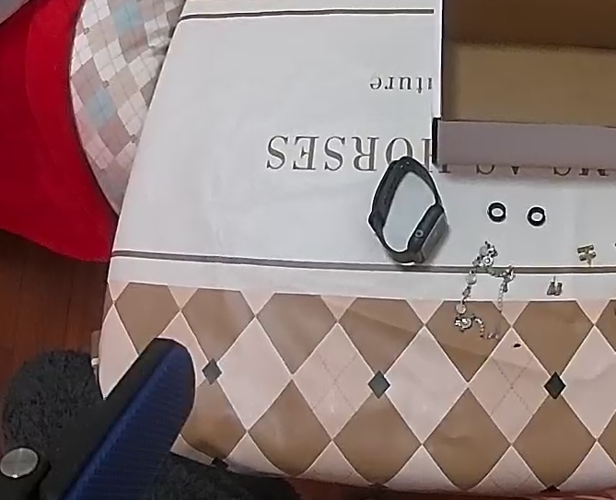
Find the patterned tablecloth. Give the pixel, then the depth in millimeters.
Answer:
[325,419], 377 millimeters

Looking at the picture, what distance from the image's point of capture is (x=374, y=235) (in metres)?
0.406

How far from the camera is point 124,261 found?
440 millimetres

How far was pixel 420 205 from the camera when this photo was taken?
0.404m

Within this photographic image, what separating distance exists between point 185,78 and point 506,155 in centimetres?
28.2

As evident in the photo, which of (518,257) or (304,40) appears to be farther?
(304,40)

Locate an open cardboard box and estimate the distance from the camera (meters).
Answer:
(557, 67), 0.409 meters

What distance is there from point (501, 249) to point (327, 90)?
0.187m

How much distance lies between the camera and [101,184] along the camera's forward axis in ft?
1.774

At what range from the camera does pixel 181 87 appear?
1.558 ft

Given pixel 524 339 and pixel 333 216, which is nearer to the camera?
pixel 524 339

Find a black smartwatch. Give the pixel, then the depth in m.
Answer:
(408,215), 0.404 m

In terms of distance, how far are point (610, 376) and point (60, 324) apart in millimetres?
876

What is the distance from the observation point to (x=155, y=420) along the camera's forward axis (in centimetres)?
10.1

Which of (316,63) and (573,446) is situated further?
(316,63)

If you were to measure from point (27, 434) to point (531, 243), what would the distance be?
16.52 inches

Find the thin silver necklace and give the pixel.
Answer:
(482, 294)

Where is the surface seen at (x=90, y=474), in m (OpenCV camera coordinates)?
(-0.035, 0.035, 0.078)

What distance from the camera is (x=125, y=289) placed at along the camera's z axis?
433 mm

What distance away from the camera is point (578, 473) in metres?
0.333

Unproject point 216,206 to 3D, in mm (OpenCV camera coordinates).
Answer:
(-71, -32, 436)
